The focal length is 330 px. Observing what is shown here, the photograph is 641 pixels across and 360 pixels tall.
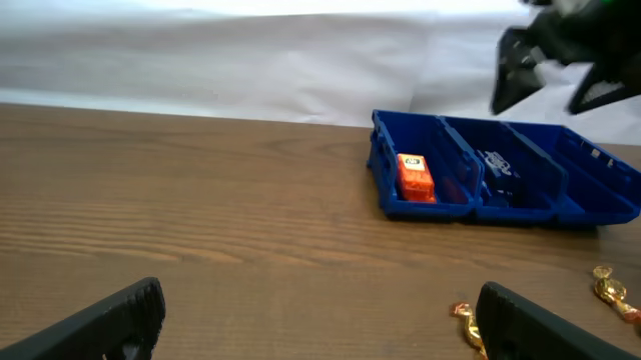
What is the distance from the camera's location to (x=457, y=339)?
0.880 ft

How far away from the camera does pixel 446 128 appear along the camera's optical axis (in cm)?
43.5

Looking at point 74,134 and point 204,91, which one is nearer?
point 74,134

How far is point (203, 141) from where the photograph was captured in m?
0.528

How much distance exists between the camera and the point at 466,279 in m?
0.324

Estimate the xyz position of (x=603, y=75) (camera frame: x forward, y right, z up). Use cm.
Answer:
(29.2, 26.3, 9.6)

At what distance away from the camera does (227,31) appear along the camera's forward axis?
0.536 meters

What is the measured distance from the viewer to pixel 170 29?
0.534 metres

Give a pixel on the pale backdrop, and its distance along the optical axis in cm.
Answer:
(201, 60), 56.2 cm

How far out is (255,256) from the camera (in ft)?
1.075

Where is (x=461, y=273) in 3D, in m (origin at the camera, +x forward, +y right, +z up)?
(0.330, 0.151, -0.095)

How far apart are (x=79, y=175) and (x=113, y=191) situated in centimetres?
6.6

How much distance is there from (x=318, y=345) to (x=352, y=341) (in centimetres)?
2.7

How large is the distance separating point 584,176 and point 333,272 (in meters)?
0.377

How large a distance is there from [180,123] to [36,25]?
270mm

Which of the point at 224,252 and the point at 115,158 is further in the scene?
the point at 115,158

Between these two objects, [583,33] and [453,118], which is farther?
[453,118]

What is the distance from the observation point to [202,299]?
0.919 feet
